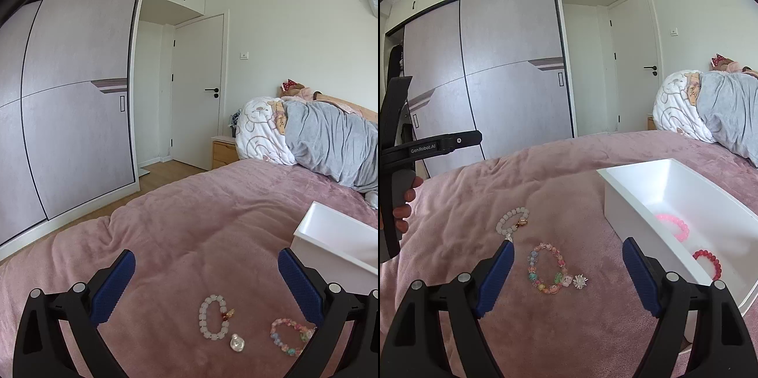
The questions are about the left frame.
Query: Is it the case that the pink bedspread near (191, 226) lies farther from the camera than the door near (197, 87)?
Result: No.
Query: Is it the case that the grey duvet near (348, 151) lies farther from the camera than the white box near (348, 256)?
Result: Yes.
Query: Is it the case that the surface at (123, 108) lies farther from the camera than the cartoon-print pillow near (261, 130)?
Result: Yes.
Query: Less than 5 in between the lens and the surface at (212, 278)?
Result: No.
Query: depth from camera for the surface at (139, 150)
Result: Approx. 88.9 in.
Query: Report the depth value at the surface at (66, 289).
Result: Approx. 8.5 in.
